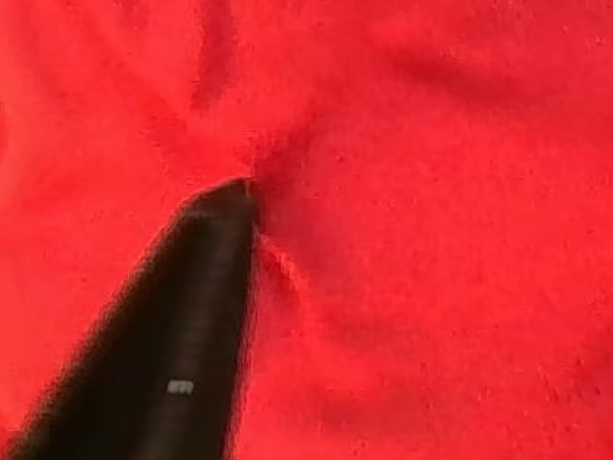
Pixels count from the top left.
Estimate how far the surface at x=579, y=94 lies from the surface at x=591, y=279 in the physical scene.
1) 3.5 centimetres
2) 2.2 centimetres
2) 2.2 centimetres
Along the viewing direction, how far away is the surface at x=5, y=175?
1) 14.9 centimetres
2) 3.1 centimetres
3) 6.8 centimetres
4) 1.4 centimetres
1) 14.9 centimetres
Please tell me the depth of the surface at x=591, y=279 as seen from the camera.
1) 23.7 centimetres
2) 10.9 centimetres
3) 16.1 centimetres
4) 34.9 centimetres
2) 10.9 centimetres
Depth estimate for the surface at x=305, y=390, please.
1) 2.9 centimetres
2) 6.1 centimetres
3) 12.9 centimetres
3) 12.9 centimetres
